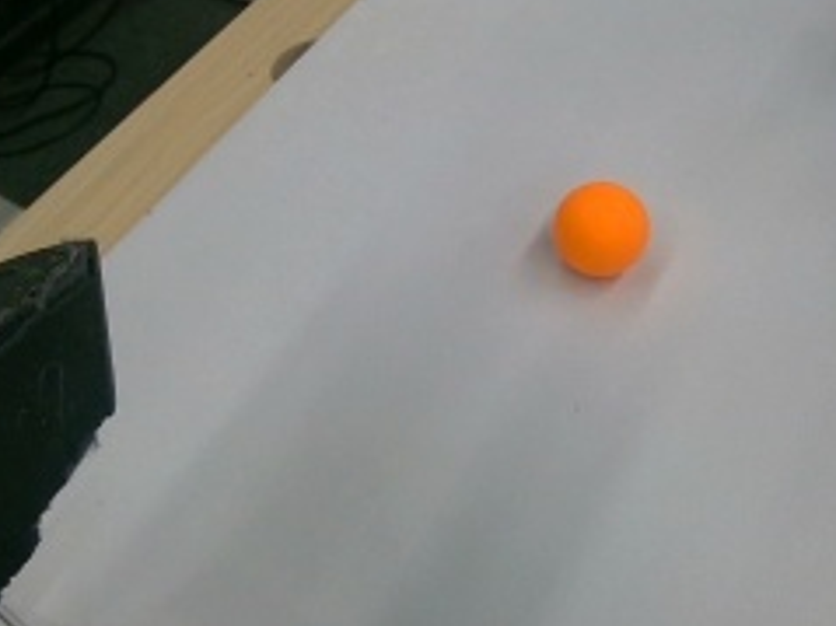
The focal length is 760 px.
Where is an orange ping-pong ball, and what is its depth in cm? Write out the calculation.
Location: (599, 225)
Edge pixels: (601, 183), (601, 278)
Span in pixels = 278 - 183 = 95 px
Real span ~ 4.0 cm
Depth = focal length * real span / span in pixels = 760 * 4.0 / 95 = 32.0 cm
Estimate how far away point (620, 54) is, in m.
0.431
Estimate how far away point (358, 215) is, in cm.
39.1
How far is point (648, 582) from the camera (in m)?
0.261
